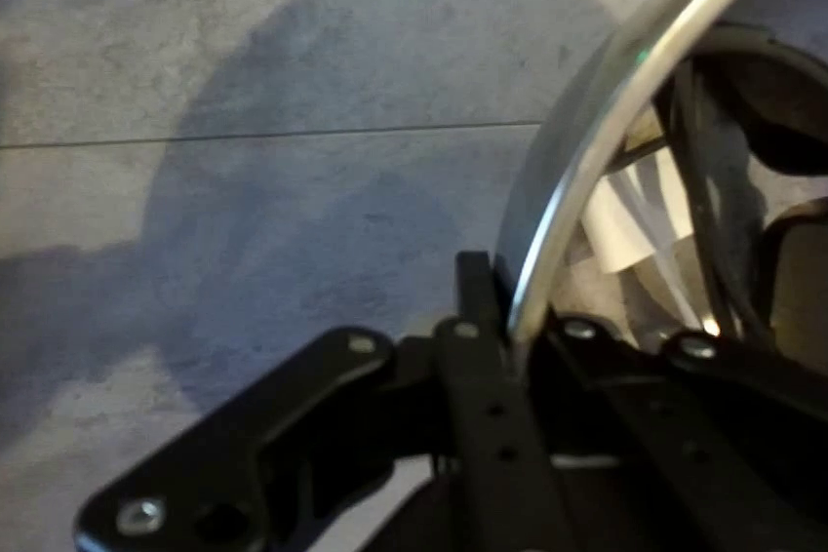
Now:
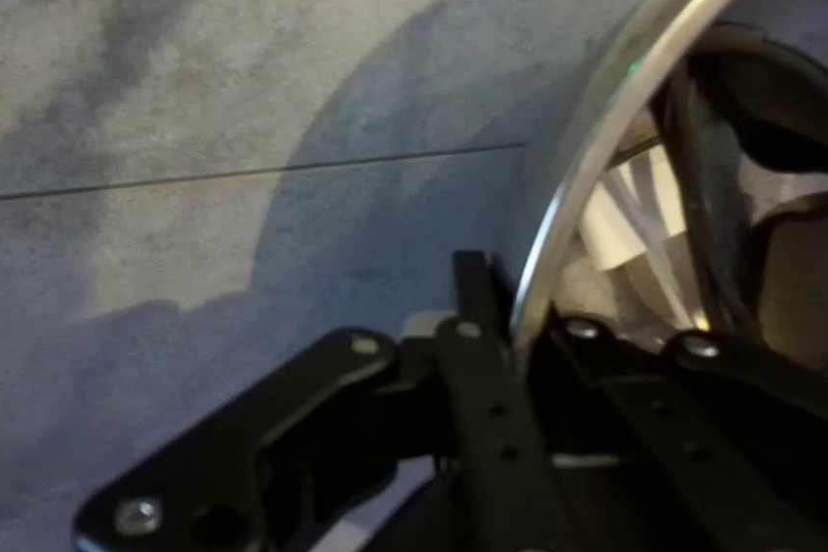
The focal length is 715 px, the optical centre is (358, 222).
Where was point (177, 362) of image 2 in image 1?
[231, 274]
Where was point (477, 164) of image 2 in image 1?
[469, 137]
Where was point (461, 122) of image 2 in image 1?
[459, 104]
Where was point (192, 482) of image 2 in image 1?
on the gripper
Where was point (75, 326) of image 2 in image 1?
[159, 241]
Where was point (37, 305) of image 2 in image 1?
[133, 224]
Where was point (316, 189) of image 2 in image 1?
[344, 149]
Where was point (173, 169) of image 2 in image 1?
[239, 128]
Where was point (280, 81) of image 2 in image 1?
[324, 66]
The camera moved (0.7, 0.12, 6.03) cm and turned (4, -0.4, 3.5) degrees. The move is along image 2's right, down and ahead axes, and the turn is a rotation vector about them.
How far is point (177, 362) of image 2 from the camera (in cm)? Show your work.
Match in image 1: (231, 274)
Lens distortion: small
Corrected for the turn = (231, 274) rotated by (-4, 0.4, -3.5) degrees = (240, 332)
Disparity in x = 240 - 177 = 63 px
Pixels from centre = 240 - 358 = -118 px
Depth = (focal length * move right - pixels from centre * move ahead) / disparity = (715 * 0.7 - (-118) * 6.03) / 63 = (500.5 - (-711.54)) / 63 = 1212.04 / 63 = 19.2 cm
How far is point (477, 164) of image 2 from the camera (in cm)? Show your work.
Match in image 1: (469, 137)
Lens distortion: small
Corrected for the turn = (469, 137) rotated by (-4, 0.4, -3.5) degrees = (470, 180)
Disparity in y = 180 - 164 = 16 px
Pixels from centre = 180 - 222 = -42 px
Depth = (focal length * move down - pixels from centre * move ahead) / disparity = (715 * 0.12 - (-42) * 6.03) / 16 = (85.8 - (-253.26)) / 16 = 339.06 / 16 = 21.2 cm
